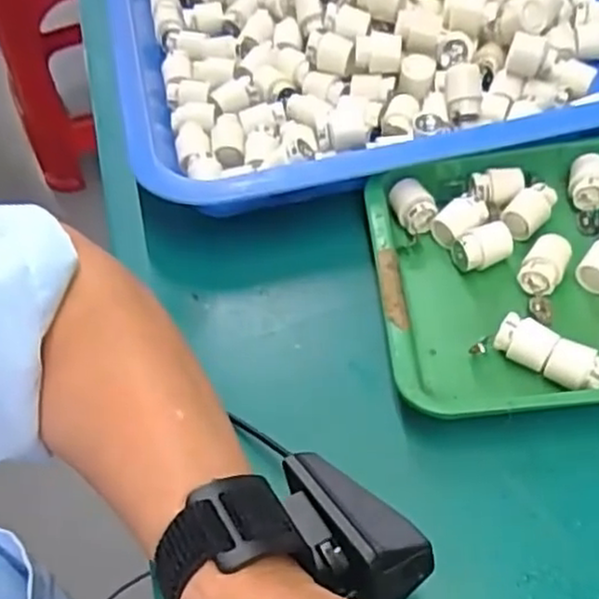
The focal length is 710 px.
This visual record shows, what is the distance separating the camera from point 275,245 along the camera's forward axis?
0.423 m

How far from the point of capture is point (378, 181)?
40.5 cm

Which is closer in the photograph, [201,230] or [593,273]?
[593,273]

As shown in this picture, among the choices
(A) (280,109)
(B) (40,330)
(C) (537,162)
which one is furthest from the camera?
(A) (280,109)

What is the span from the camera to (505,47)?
0.467m

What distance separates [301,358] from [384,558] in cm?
15.0

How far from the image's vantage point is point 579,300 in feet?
1.212

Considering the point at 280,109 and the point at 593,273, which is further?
the point at 280,109

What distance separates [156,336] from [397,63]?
0.251 metres

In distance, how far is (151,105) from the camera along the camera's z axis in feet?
1.576

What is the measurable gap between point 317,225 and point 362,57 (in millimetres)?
111

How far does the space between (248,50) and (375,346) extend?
0.235 m

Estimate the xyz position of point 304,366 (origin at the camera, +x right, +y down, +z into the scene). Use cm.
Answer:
(0.3, 3.6, 36.4)

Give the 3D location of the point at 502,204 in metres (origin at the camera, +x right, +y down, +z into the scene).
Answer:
(0.111, -0.049, 0.398)

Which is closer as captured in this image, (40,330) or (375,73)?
(40,330)

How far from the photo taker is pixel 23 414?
0.285 metres

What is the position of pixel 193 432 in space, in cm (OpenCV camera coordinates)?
(-3.9, 5.1, 26.3)

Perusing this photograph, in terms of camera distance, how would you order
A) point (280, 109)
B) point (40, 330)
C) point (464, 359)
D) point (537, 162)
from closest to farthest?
point (40, 330) < point (464, 359) < point (537, 162) < point (280, 109)

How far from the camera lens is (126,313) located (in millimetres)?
301

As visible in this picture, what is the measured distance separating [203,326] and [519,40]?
0.804 ft

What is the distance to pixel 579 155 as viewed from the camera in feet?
1.355

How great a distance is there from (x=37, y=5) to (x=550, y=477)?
1402 millimetres

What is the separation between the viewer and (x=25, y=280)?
0.284m
